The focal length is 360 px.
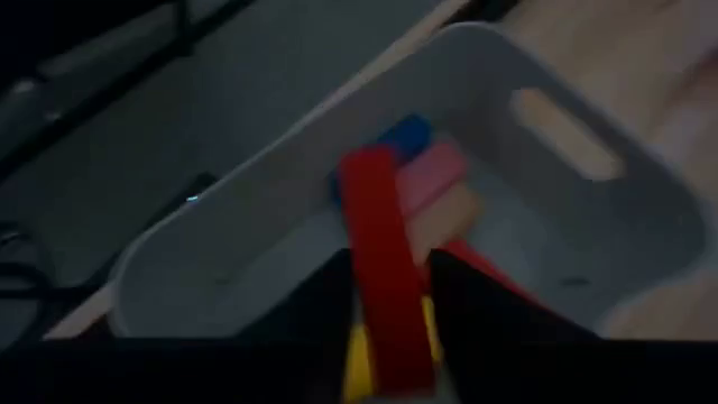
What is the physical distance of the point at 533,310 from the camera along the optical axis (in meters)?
0.07

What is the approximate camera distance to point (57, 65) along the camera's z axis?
1.25 m

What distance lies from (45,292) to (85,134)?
1.684 feet

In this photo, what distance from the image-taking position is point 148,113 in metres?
1.22

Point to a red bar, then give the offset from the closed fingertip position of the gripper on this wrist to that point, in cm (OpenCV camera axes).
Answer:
(379,253), offset (-0.5, -0.7, -1.5)

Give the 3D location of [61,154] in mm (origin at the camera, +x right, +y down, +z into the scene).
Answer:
(-979, -168, 1170)

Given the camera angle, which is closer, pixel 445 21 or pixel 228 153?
pixel 445 21

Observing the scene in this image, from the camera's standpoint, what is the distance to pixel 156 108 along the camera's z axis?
4.017 ft

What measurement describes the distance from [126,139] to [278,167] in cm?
128.8

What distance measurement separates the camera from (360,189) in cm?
10.1

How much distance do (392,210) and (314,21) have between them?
4.719 ft

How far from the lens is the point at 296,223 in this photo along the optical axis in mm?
205

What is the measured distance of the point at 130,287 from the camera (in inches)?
4.96

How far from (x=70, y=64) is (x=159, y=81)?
1.084 ft

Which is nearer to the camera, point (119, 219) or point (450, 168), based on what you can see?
point (450, 168)

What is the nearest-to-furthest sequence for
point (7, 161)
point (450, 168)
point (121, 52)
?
point (450, 168)
point (7, 161)
point (121, 52)

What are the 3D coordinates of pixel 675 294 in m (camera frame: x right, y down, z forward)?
(0.176, 0.050, 0.201)

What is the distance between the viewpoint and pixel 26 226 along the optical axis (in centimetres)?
109.2
